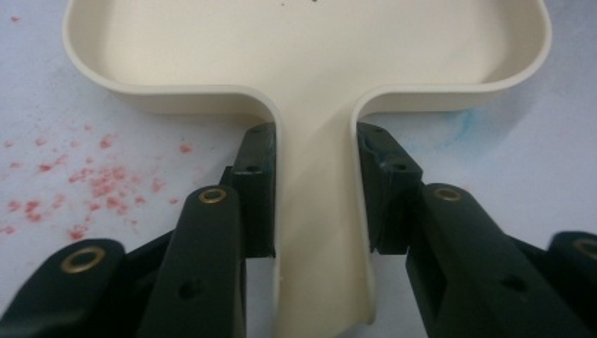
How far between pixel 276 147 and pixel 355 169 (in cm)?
2.4

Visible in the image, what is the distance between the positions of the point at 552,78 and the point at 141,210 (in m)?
0.180

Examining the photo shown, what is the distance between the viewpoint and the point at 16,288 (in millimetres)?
110

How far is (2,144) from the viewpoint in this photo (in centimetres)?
12.3

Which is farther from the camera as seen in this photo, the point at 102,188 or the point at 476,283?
the point at 102,188

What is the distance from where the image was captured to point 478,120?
0.416 ft

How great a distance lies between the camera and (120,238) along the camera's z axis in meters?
0.114

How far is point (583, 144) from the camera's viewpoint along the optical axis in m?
0.125

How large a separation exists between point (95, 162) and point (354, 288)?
0.109 metres

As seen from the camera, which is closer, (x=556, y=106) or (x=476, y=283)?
(x=476, y=283)

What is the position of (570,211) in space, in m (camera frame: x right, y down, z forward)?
(0.107, 0.017, 0.119)

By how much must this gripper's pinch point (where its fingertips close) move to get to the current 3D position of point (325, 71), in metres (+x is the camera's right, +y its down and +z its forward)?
(0.005, -0.031, 0.005)

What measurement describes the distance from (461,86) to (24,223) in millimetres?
161

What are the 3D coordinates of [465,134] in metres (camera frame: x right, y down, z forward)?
(0.069, -0.014, 0.125)

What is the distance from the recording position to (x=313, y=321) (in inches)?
3.49

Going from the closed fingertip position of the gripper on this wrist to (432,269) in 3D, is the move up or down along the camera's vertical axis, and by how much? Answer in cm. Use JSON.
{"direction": "down", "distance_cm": 2.4}

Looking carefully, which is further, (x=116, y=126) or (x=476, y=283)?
(x=116, y=126)

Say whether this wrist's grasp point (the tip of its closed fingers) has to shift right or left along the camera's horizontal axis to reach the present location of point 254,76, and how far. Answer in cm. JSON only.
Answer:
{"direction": "left", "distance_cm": 2.1}

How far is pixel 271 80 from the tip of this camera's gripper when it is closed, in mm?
31

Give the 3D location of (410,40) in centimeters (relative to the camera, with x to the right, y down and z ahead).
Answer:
(4.3, -5.0, 11.8)

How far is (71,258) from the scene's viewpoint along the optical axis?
4.6 cm

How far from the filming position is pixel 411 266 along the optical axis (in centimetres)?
6.9

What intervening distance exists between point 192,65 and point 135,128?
3.7 cm

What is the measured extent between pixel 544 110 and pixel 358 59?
0.084m

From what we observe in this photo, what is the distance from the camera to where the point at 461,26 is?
120 mm
